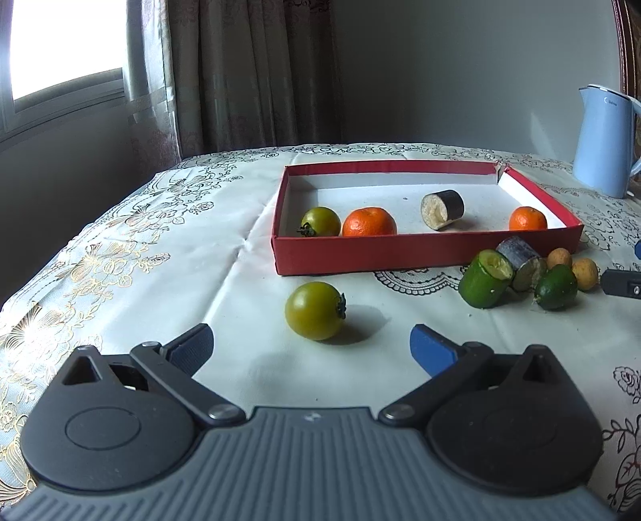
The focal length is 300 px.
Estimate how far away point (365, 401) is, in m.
0.14
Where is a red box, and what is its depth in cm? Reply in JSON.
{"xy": [400, 252], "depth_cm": 21.6}
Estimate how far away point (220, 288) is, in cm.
22.3
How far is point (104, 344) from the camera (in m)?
0.17
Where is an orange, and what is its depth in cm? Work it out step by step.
Pixel: (367, 221)
Opposite edges: (343, 222), (394, 220)
Span in pixels = sqrt((394 - 343)**2 + (222 - 220)**2) = 51 px
Real span ~ 4.1 cm
Distance = focal length * real span / span in pixels = 300 * 4.1 / 51 = 24.1 cm
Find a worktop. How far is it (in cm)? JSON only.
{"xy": [161, 288], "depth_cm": 22.5}
